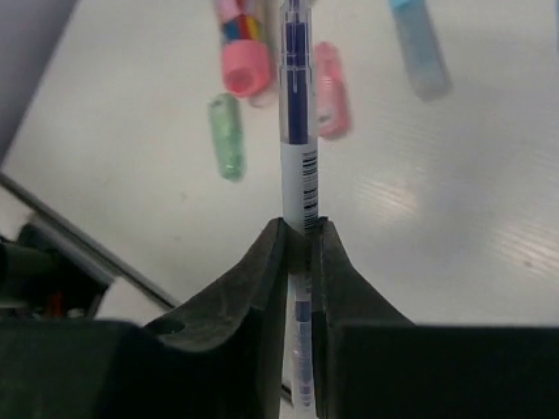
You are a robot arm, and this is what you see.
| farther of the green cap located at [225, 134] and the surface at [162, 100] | The surface at [162, 100] |
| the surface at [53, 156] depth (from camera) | 665 millimetres |
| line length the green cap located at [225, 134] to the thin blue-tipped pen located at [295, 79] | 333 millimetres |
